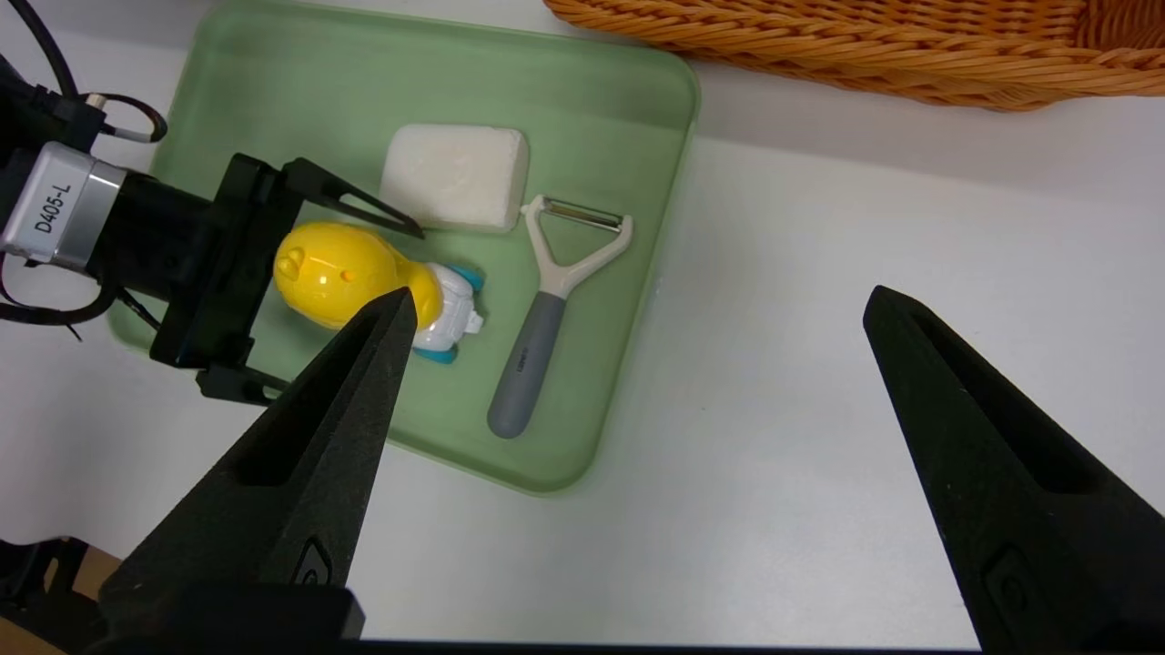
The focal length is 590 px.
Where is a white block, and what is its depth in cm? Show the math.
Location: (455, 165)
Endpoints: (384, 170), (524, 181)
Span in pixels = √((524 − 384)² + (181 − 170)²) = 140 px
Physical span ≈ 8.8 cm
Distance = focal length × physical span / span in pixels = 590 × 8.8 / 140 = 37.1 cm
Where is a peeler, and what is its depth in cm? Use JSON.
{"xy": [520, 385], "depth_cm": 32.7}
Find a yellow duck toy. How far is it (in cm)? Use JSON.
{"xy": [341, 267], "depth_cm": 26.0}
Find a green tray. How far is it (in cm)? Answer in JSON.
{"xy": [309, 78], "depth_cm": 41.8}
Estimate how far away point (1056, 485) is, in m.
0.07
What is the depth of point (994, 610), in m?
0.07
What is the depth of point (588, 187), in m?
0.36
